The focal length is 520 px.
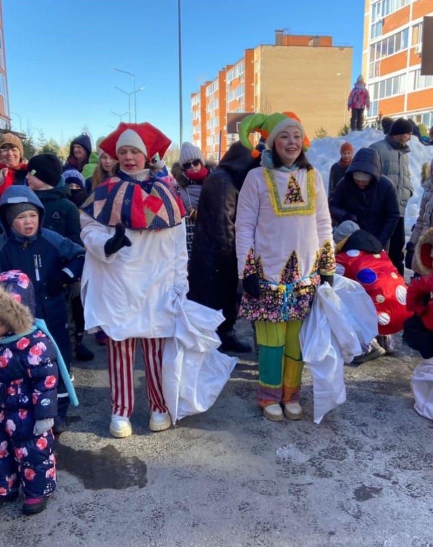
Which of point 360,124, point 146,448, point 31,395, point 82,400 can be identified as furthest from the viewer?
point 360,124

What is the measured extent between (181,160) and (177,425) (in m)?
2.45

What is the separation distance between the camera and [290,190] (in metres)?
3.17

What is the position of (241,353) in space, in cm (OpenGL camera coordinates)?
(22, -71, -455)

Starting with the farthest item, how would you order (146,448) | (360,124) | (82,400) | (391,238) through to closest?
(360,124) > (391,238) > (82,400) > (146,448)

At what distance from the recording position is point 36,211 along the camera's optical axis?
3.03 m

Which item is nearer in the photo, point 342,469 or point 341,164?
point 342,469

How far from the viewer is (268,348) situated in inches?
131

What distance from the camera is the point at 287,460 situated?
9.46ft

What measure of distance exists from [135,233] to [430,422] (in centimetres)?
223

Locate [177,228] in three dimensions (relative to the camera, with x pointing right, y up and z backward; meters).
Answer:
(-0.24, 0.27, -3.16)

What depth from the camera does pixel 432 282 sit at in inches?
130

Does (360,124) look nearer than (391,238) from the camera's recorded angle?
No

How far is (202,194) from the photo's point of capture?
13.4 ft

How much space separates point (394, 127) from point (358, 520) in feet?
15.7

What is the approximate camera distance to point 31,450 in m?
2.42

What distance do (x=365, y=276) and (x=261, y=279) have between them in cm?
114

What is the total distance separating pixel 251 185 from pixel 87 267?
43.9 inches

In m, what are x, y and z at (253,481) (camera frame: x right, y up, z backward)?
(0.19, -1.08, -2.68)

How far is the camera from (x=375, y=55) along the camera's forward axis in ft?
144

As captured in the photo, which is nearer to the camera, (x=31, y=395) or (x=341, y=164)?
(x=31, y=395)

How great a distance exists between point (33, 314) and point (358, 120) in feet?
54.3

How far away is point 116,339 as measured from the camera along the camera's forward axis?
116 inches
